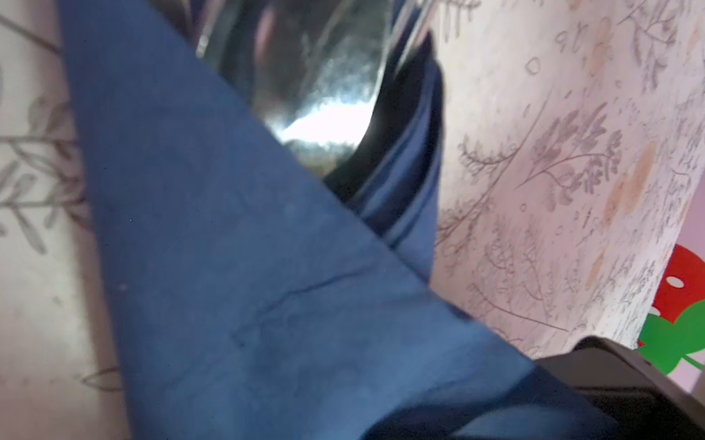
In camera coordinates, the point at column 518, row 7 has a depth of 12.6cm.
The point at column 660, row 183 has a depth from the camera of 34.0cm.
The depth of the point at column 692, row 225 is 54.3cm.
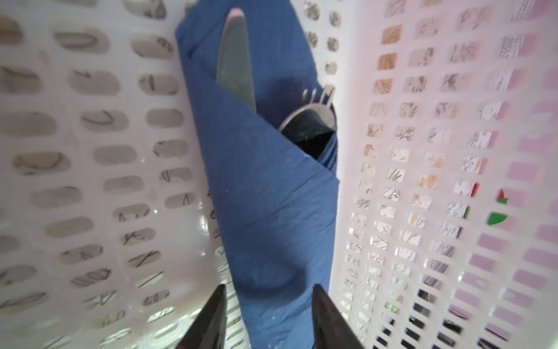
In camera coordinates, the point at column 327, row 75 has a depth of 10.2cm.
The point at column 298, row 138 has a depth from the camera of 8.3cm.
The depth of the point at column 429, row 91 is 8.7cm.
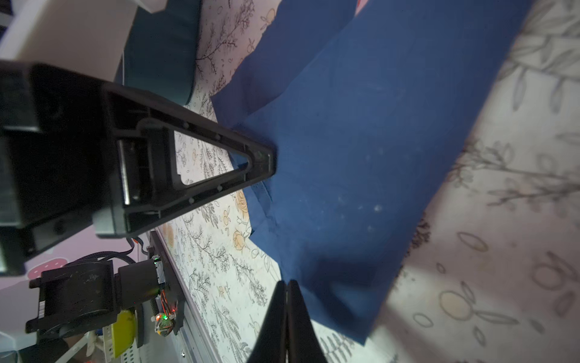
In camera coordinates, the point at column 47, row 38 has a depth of 7.3cm.
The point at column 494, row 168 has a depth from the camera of 6.2cm.
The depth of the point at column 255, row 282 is 16.4cm.
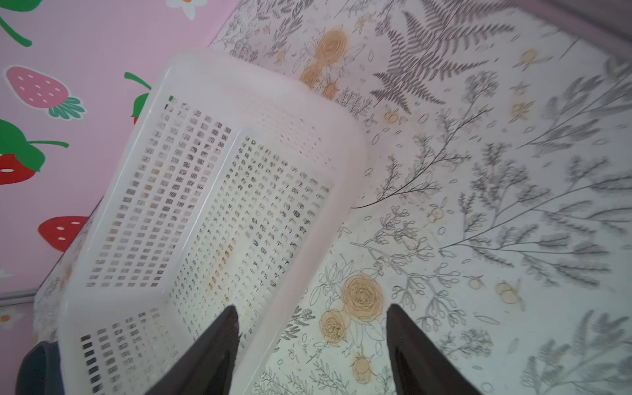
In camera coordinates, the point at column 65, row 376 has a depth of 22.7cm.
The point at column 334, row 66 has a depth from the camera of 26.0cm.
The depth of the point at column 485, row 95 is 18.3cm.
